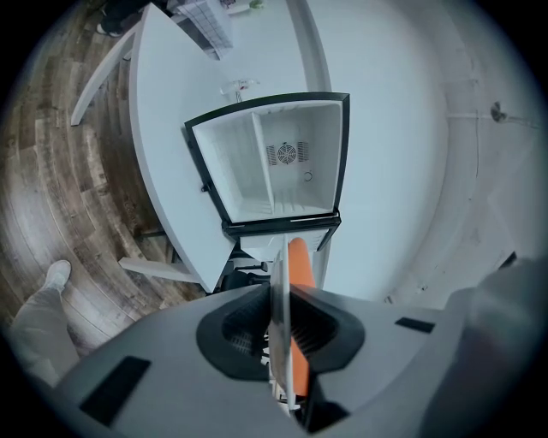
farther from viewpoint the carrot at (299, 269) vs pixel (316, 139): Pixel (316, 139)
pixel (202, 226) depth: 0.402 meters
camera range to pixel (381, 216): 1.117 meters
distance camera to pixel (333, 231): 0.527 meters
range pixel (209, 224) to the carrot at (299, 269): 0.407 meters
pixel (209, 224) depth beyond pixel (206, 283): 0.064 meters
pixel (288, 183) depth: 0.630 meters
